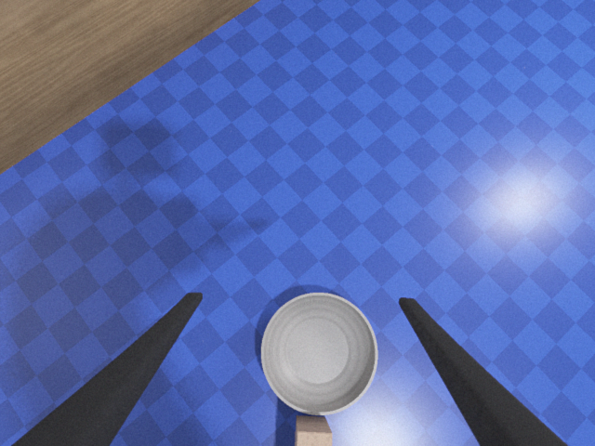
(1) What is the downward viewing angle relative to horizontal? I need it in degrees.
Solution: 74
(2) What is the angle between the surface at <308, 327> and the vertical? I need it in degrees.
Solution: 90
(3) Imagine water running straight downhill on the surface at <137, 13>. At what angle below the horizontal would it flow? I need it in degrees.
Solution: 90
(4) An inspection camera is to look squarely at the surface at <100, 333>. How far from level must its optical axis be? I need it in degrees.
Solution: 90
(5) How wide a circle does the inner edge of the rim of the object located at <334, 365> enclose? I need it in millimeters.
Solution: 102
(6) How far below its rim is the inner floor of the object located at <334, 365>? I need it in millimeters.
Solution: 27
